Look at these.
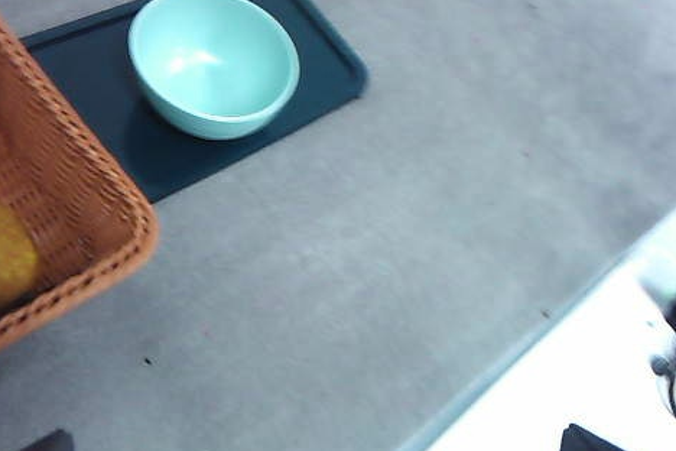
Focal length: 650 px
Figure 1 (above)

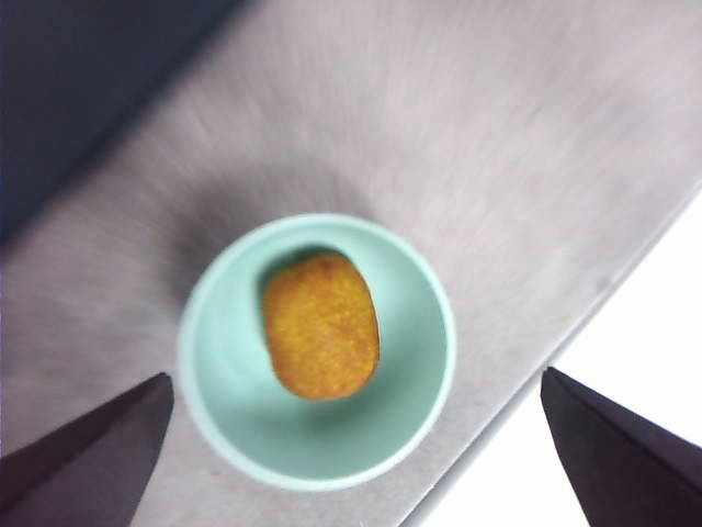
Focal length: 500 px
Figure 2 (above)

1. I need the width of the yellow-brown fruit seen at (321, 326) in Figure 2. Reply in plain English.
Looks like 2.1 inches.
